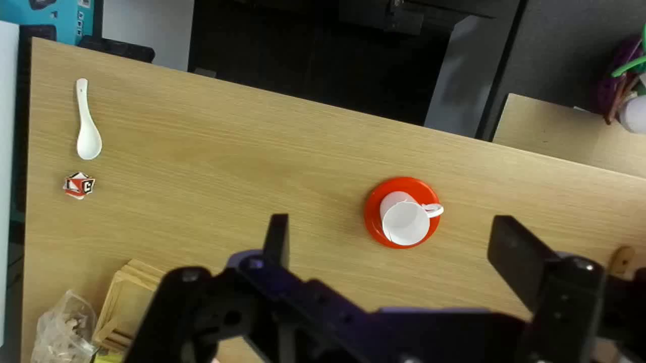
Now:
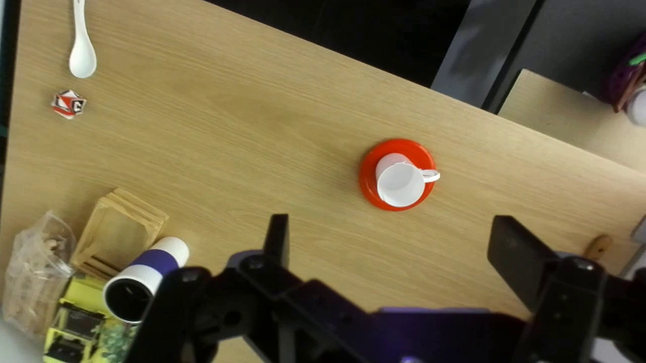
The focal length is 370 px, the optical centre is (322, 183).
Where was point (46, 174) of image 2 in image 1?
[62, 254]
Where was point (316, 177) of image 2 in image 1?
[322, 224]
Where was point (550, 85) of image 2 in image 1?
[540, 105]
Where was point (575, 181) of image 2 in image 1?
[582, 196]
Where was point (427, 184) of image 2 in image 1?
[432, 219]
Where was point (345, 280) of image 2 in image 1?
hidden
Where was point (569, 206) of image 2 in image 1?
[580, 222]
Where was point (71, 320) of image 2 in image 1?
out of view
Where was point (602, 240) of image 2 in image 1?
[623, 252]
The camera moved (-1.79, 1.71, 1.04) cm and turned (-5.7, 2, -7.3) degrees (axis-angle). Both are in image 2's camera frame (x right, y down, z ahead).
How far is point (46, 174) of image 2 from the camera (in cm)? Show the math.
In image 1: (62, 254)
Lens distortion: small
Without the rotation = (62, 254) rotated by (5.7, -2, 7.3) degrees = (40, 183)
Shift in y = 183 - 174 = 9 px, too small to triangulate
Estimated depth ~ 70.2 cm
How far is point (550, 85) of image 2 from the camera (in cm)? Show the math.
In image 1: (540, 105)
Lens distortion: small
Without the rotation = (540, 105) rotated by (5.7, -2, 7.3) degrees = (538, 96)
Shift in x = 538 - 550 = -12 px
Pixels from centre = 538 - 322 = 216 px
Depth = (focal length * move right - pixels from centre * move ahead) / shift = (370 * (-1.79) - 216 * 1.04) / (-12) = (-662.3 - 224.64) / (-12) = -886.94 / (-12) = 73.9 cm
